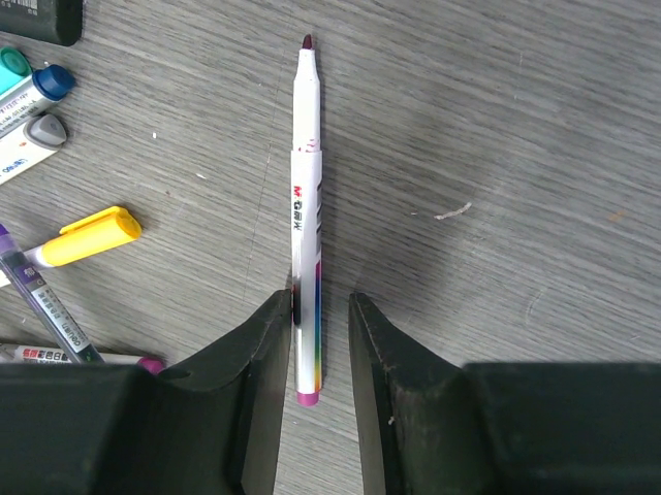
less depth (the surface at column 188, row 299 vs the surface at column 133, row 21):
the surface at column 133, row 21
depth diff the surface at column 29, row 119 - the surface at column 589, row 101:
1.2 in
the surface at column 421, row 86 depth value:
4.7 in
the surface at column 187, row 312/the surface at column 467, row 67 farther from lens:
the surface at column 187, row 312
d(the surface at column 589, row 101, the surface at column 29, row 119):
7.2 in
Euclidean distance the surface at column 421, row 86 to the surface at column 467, row 67:
0.5 in
